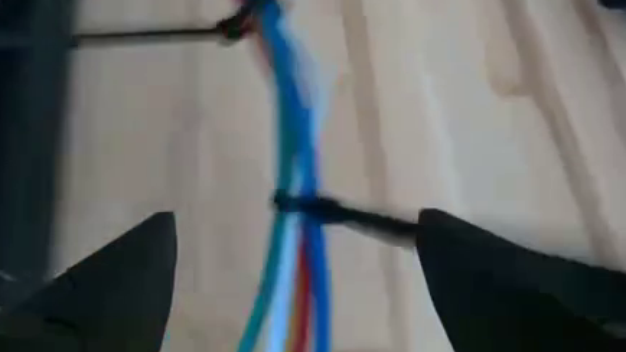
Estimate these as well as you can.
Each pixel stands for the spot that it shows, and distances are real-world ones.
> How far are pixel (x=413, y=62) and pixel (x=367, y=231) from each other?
about 4.7in
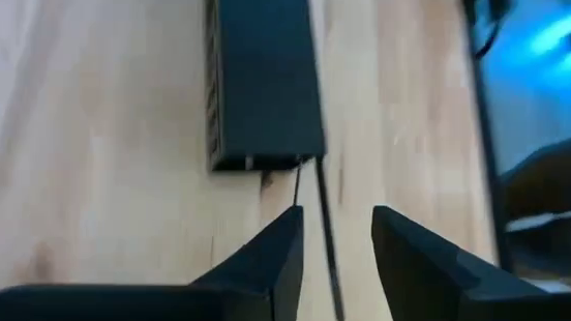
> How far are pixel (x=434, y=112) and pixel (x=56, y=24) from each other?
about 10.1in
